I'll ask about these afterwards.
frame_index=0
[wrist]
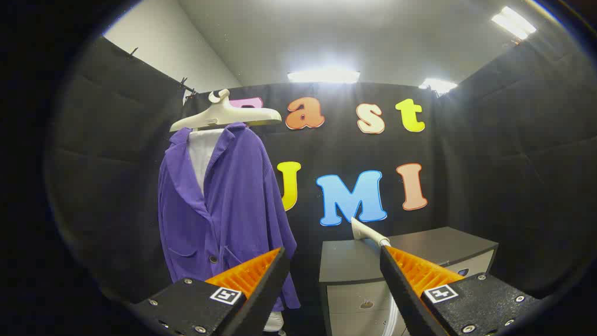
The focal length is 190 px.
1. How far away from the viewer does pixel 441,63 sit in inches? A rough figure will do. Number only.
83
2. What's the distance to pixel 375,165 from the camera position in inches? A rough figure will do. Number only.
40
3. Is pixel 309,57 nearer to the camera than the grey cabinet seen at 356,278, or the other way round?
grey cabinet seen at 356,278
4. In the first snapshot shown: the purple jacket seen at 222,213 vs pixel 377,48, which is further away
pixel 377,48
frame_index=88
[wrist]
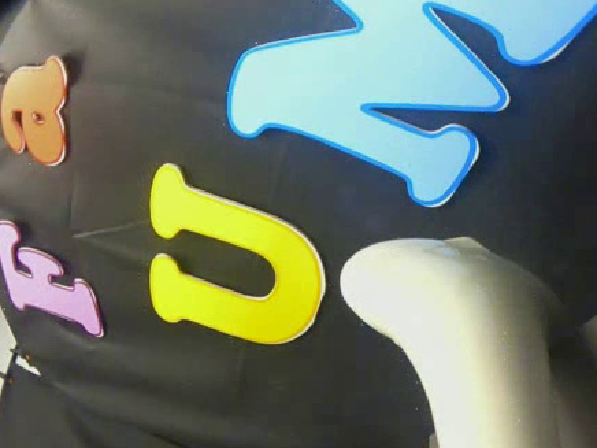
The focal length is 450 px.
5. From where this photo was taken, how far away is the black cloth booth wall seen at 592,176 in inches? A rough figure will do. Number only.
16
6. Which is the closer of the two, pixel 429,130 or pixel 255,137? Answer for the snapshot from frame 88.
pixel 429,130
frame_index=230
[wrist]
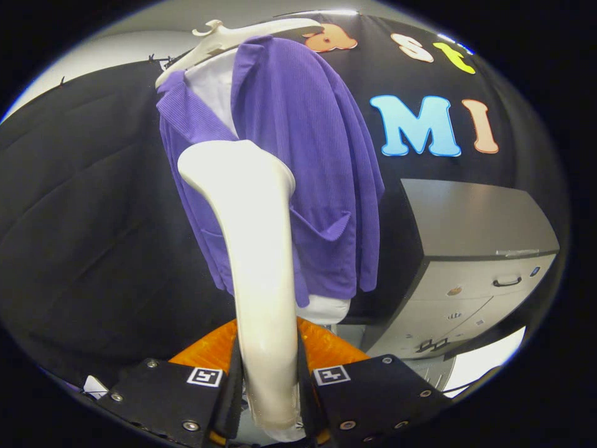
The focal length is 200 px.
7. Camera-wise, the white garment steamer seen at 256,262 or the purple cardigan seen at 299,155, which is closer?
white garment steamer
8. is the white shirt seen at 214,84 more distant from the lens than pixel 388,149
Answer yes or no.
No.
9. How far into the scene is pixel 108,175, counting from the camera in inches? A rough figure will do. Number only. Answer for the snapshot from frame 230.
20
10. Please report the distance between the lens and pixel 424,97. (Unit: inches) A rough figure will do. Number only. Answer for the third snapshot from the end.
42
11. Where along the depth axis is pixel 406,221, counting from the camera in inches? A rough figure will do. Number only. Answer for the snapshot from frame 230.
16
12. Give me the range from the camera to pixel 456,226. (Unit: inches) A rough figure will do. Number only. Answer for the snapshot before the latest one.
20
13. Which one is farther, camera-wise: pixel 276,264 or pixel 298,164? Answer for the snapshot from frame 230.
pixel 298,164
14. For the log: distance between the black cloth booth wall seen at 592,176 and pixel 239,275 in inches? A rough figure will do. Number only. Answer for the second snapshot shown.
19
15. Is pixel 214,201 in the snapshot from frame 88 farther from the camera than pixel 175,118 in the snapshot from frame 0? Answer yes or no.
No.
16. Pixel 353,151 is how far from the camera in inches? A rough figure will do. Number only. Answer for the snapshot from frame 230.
11
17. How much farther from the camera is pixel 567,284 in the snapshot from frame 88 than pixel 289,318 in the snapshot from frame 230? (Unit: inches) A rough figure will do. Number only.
15
